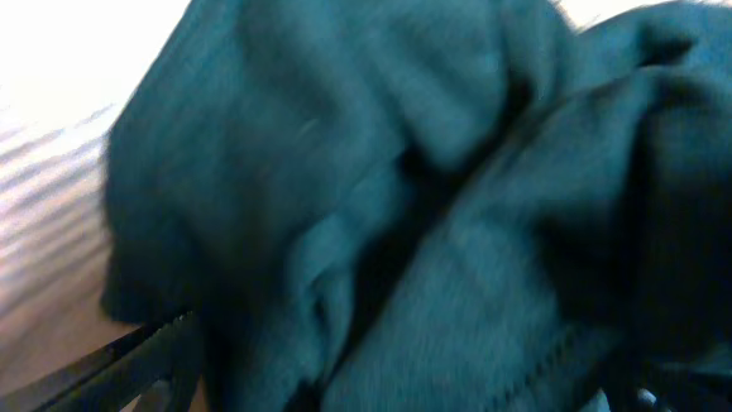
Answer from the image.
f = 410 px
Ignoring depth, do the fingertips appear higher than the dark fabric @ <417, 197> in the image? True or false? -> False
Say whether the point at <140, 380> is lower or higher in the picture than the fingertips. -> Lower
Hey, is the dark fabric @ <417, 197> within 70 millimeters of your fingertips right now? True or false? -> True
